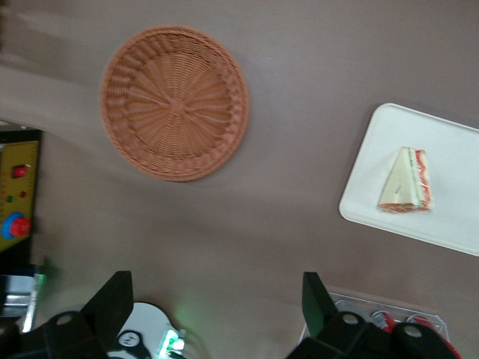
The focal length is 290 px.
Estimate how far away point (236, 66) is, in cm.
53.9
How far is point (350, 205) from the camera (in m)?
0.649
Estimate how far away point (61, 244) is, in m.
0.690
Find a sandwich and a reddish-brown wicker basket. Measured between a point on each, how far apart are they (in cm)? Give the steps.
Sandwich: pixel (406, 184), depth ~ 57.2 cm
Reddish-brown wicker basket: pixel (175, 103), depth ~ 60.1 cm
Gap in the image plane ~ 49.2 cm
Depth gap = 60.1 - 57.2 = 2.9 cm
Distance = sqrt(gap in the image plane**2 + depth gap**2) = sqrt(49.2**2 + 2.9**2) = 49.3 cm
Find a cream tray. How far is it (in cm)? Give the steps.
Location: (456, 168)
Edges: (407, 236), (440, 118)
Size in the image = sqrt((440 - 407)**2 + (236 - 118)**2) = 123 px
Actual size ~ 26.7 cm
Depth = focal length * actual size / size in the image = 290 * 26.7 / 123 = 63.0 cm
